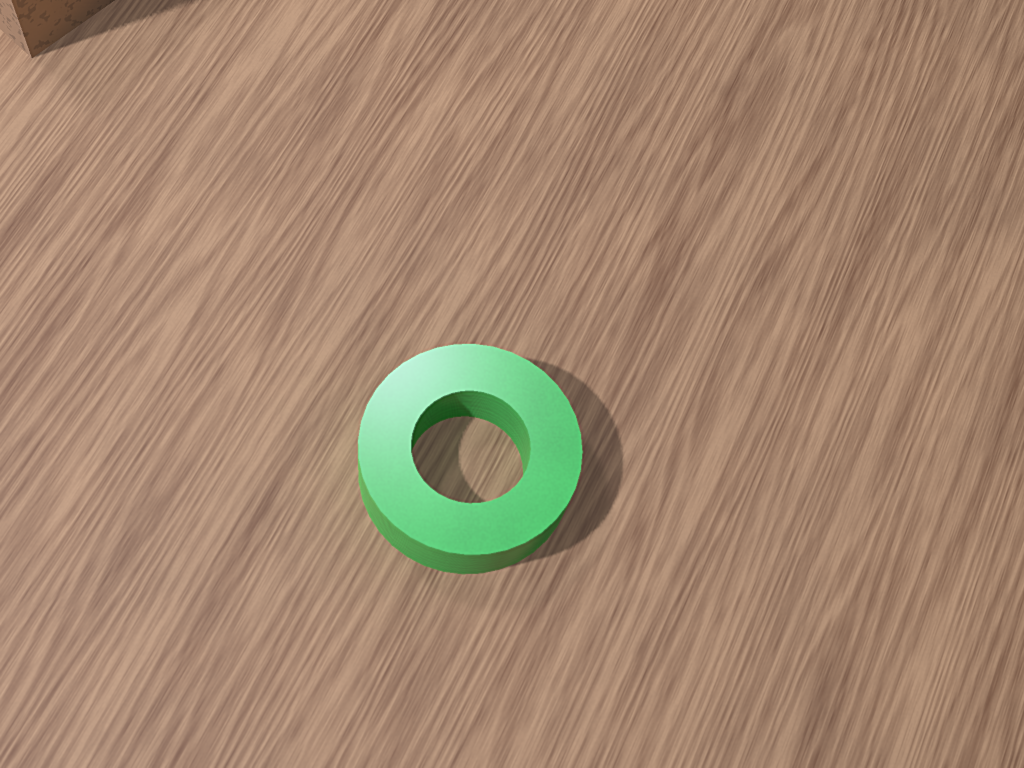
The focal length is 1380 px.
Looking through the camera, the spot at pixel (141, 196) is about 408 mm away.
Between the spot at pixel (421, 424) and the spot at pixel (980, 139), the distance is 210 mm.
Between the spot at pixel (417, 392) and the spot at pixel (980, 139), the one that lies farther from the camera is the spot at pixel (980, 139).
The estimated depth of the spot at pixel (421, 412) from the camera is 370 mm.
